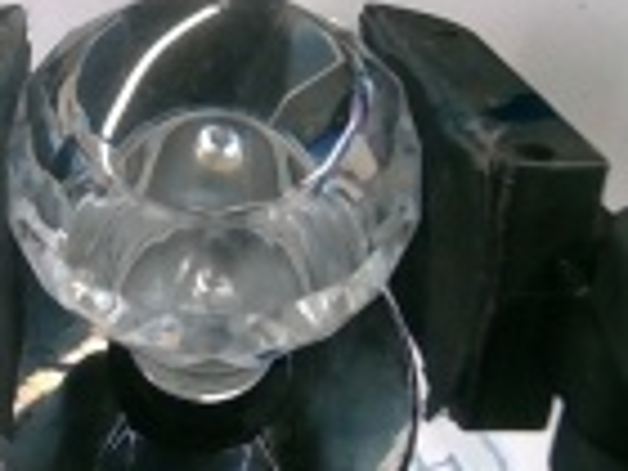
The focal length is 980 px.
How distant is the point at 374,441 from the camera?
11.2 cm

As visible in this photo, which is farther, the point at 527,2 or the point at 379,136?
the point at 527,2

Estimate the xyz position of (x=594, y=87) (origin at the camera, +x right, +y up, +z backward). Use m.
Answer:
(0.100, 0.055, -0.374)

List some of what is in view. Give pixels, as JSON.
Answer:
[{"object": "stamp", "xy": [213, 204]}]

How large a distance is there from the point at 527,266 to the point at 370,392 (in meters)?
0.031

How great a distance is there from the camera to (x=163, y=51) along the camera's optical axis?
0.096m

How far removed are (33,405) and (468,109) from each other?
2.22 inches

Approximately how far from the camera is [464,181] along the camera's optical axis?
0.297 feet

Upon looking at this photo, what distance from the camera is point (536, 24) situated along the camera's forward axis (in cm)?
39.8

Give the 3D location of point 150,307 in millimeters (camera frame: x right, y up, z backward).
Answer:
(-15, -6, -87)

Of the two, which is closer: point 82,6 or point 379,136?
point 379,136

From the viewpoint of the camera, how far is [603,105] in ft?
1.207

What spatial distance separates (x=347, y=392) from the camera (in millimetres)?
114

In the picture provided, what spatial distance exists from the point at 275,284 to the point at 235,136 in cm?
1.5

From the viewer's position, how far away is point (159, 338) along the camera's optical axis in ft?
0.288

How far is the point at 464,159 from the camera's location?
0.090 metres

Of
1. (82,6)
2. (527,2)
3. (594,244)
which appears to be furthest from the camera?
(527,2)

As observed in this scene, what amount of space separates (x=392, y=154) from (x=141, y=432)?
0.141ft
